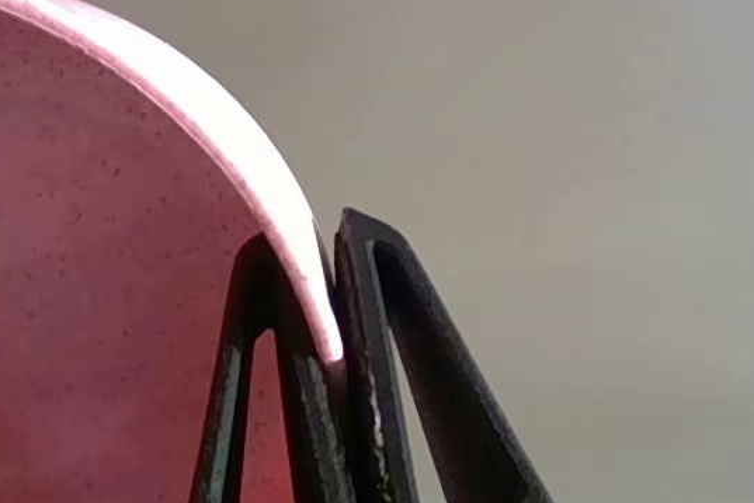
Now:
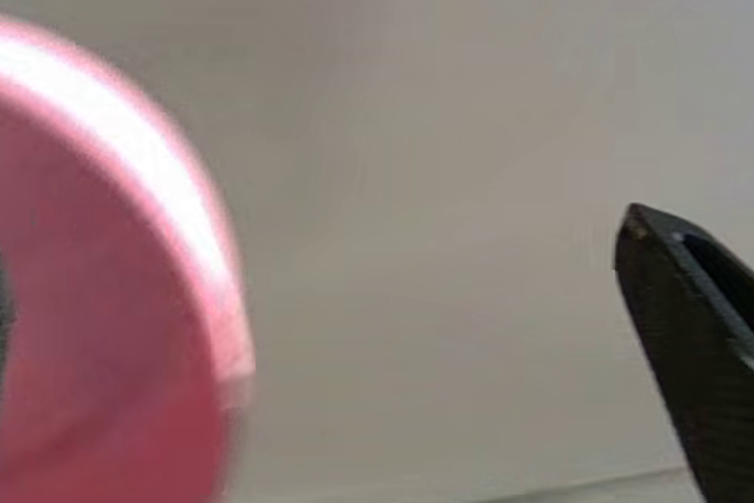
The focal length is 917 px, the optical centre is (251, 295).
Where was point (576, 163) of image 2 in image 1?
[552, 216]
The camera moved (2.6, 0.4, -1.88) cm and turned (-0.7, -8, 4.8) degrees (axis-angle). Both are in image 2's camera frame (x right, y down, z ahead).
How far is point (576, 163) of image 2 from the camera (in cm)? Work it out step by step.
Same point in image 1: (552, 216)
Lens distortion: small
With the camera's turn undone = (552, 216) rotated by (0.7, 8, -4.8) degrees = (693, 168)
Disparity in x = 693 - 576 = 117 px
Pixels from centre = 693 - 251 = 442 px
Depth = (focal length * move right - pixels from centre * move ahead) / disparity = (917 * 2.6 - 442 * (-1.88)) / 117 = (2384.2 - (-830.96)) / 117 = 3215.16 / 117 = 27.5 cm
